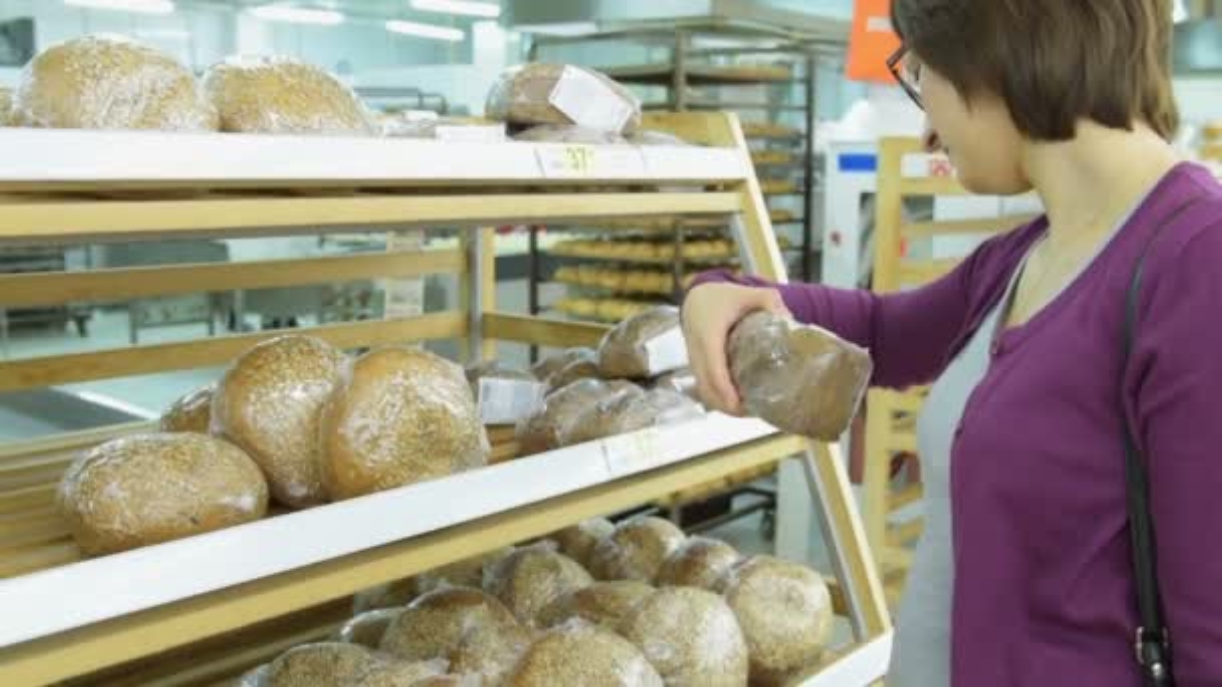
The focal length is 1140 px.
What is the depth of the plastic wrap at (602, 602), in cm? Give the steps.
Edge pixels: (536, 618), (654, 588)
Real span ≈ 18.0 cm
Apparent span = √((654 − 536)² + (618 − 588)²) = 122 px
Depth = focal length × real span ÷ apparent span = 1140 × 18.0 ÷ 122 = 168.2 cm
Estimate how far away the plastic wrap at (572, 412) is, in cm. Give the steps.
Edge pixels: (520, 455), (620, 380)
Real span ≈ 18.0 cm
Apparent span = √((620 − 520)² + (455 − 380)²) = 125 px
Depth = focal length × real span ÷ apparent span = 1140 × 18.0 ÷ 125 = 164.2 cm
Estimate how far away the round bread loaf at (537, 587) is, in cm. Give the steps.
Edge pixels: (483, 586), (593, 578)
Real span ≈ 17.2 cm
Apparent span = √((593 − 483)² + (586 − 578)²) = 110 px
Depth = focal length × real span ÷ apparent span = 1140 × 17.2 ÷ 110 = 178.3 cm
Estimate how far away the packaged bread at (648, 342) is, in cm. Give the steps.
Edge pixels: (597, 350), (686, 350)
Real span ≈ 14.0 cm
Apparent span = 686 − 597 = 89 px
Depth = focal length × real span ÷ apparent span = 1140 × 14.0 ÷ 89 = 179.3 cm
